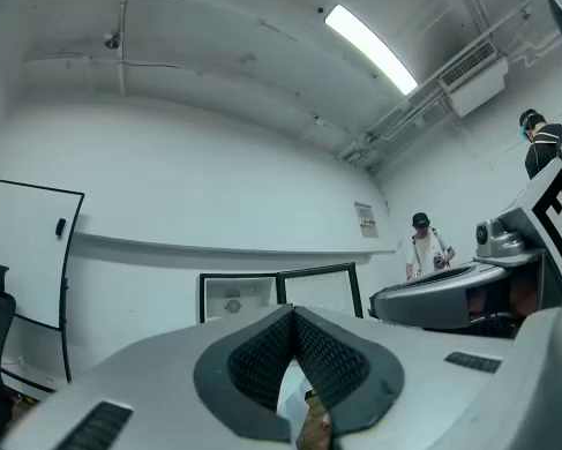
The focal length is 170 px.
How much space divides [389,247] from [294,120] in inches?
93.61

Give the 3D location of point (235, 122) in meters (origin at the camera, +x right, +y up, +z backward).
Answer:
(-0.556, 1.215, -1.881)

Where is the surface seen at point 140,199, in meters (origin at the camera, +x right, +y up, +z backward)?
(-1.088, 0.189, -1.154)

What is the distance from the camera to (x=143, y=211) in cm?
114.1

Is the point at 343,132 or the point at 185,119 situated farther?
the point at 343,132

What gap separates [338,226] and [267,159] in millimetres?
1165

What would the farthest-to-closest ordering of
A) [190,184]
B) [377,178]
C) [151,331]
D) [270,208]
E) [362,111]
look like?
[377,178], [362,111], [270,208], [190,184], [151,331]

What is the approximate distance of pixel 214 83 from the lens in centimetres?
148.9

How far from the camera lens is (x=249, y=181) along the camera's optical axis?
5.523 ft

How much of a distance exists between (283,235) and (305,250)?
0.892 feet

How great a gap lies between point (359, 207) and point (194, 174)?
7.167ft

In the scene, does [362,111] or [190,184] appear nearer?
[190,184]

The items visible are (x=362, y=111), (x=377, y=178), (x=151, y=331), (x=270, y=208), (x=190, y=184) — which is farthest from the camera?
(x=377, y=178)

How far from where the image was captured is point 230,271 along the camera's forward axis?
1.397m

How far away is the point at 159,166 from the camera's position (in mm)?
1301

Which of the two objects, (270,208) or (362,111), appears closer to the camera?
(270,208)

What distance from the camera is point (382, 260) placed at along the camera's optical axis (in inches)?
93.36

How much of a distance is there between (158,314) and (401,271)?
128.08 inches

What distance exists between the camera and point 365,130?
221.6 cm

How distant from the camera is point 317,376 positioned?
0.073 m

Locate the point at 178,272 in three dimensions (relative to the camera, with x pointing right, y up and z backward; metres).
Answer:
(-0.776, -0.363, -1.212)

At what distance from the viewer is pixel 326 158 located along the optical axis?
8.118ft

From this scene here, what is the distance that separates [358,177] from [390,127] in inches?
38.31
